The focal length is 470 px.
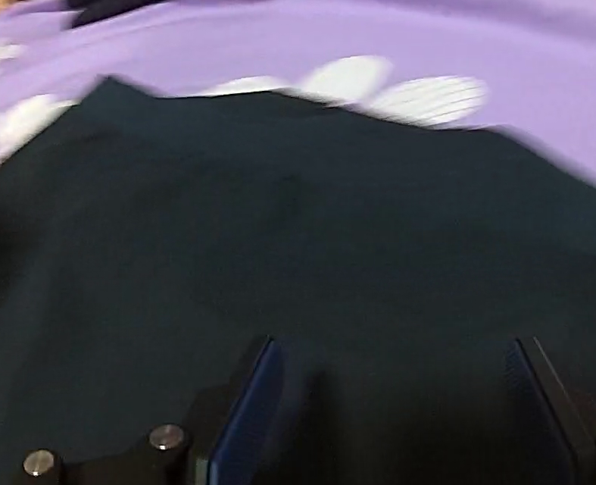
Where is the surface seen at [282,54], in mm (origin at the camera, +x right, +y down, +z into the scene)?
(-17, -152, 360)

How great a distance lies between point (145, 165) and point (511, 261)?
0.677 feet

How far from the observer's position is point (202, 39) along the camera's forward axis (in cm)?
40.2

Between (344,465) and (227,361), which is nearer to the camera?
(344,465)

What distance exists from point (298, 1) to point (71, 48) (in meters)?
0.261

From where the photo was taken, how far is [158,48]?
0.408 m

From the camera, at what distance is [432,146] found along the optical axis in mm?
236

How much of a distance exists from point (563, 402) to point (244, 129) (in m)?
0.233

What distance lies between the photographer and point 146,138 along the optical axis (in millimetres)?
289

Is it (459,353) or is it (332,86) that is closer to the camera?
(459,353)

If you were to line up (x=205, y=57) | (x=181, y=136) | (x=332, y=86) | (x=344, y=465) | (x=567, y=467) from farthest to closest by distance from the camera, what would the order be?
1. (x=205, y=57)
2. (x=332, y=86)
3. (x=181, y=136)
4. (x=344, y=465)
5. (x=567, y=467)

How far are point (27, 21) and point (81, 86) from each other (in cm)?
32.1

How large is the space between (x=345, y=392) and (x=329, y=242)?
0.212ft

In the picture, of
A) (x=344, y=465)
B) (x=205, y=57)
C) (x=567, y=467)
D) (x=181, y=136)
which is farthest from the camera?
(x=205, y=57)

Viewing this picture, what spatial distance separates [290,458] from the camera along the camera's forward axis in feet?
0.501

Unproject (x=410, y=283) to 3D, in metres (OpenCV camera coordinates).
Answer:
(0.044, 0.016, 0.179)

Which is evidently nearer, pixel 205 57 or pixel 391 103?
pixel 391 103

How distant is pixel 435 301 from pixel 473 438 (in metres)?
0.055

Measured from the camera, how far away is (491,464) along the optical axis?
135 mm

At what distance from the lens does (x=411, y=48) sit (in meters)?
0.339

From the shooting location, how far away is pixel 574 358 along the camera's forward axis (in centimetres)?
14.8

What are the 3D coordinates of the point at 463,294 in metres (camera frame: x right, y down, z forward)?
(0.064, 0.021, 0.172)

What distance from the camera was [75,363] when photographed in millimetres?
189
